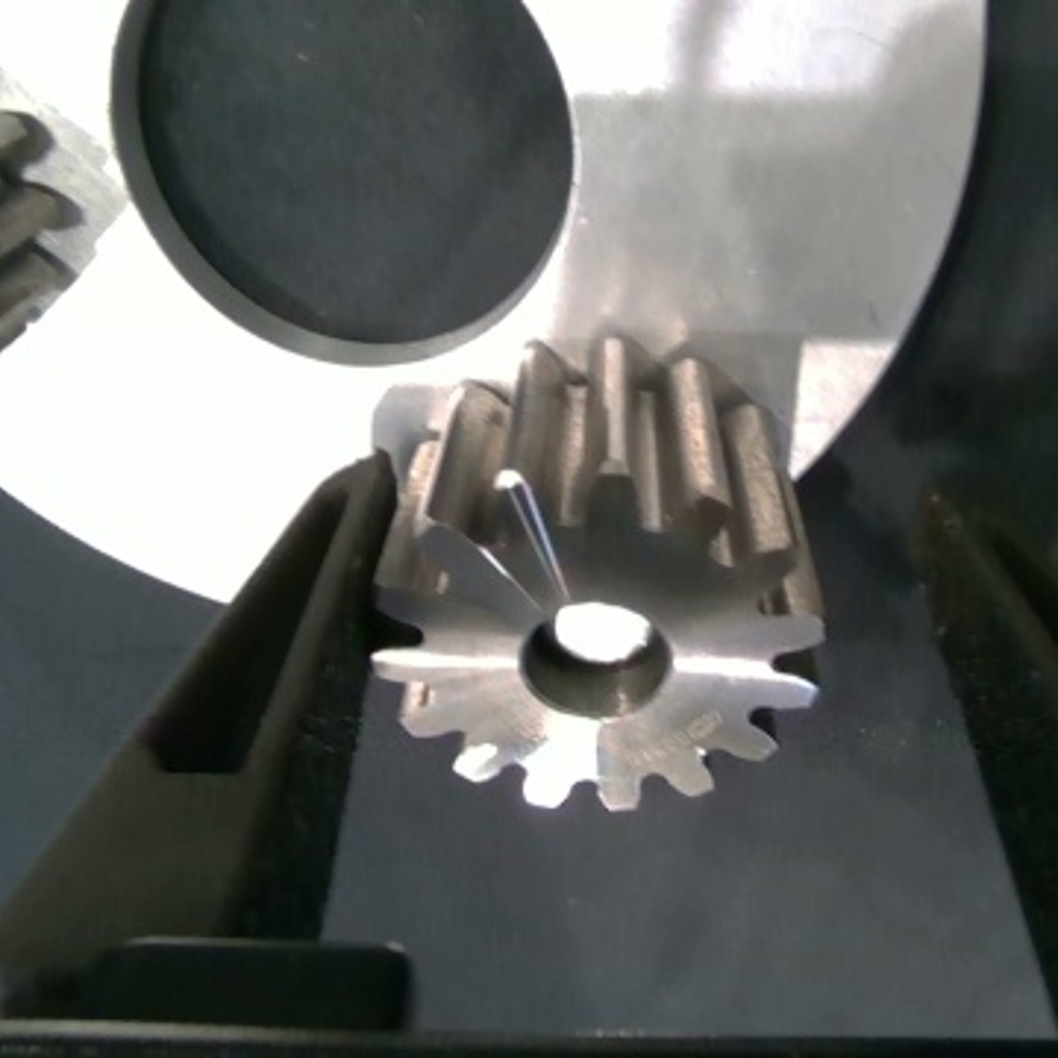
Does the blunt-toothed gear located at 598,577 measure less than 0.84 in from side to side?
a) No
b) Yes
a
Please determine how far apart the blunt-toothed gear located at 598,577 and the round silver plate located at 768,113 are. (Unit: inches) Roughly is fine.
2 in.
